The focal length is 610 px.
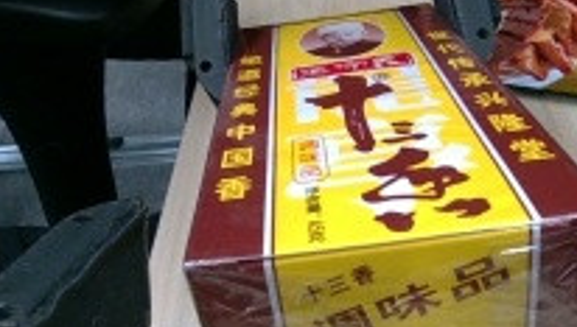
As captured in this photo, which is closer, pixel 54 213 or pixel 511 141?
pixel 511 141

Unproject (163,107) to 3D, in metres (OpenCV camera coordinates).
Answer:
(-0.295, -0.133, 1.482)

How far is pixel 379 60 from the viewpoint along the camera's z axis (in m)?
0.142

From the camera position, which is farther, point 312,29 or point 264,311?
point 312,29

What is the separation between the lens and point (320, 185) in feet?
0.326

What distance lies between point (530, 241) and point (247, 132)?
0.187ft

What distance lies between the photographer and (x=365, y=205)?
0.306 ft

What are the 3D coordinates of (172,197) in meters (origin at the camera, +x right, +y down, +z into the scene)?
(-0.056, 0.017, 0.298)

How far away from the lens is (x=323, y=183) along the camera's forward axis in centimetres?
10.0

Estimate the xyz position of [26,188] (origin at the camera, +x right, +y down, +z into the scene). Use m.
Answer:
(-0.598, 0.059, 1.425)

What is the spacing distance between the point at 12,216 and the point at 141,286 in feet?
4.607

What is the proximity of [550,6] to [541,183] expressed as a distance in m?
0.290

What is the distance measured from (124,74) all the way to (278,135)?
1.570 meters

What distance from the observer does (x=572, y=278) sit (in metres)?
0.082

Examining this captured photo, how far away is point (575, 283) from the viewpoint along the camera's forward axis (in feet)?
0.255

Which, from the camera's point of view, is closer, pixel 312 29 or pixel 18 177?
pixel 312 29

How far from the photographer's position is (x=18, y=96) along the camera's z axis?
0.435 meters

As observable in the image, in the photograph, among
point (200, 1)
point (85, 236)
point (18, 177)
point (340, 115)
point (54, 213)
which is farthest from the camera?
point (18, 177)

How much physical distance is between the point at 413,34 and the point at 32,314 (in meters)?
0.117

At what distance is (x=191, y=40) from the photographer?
159 mm

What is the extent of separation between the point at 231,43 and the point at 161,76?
1.457 meters

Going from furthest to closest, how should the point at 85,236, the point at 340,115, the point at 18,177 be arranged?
the point at 18,177
the point at 340,115
the point at 85,236

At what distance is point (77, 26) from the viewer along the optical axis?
1.153 ft
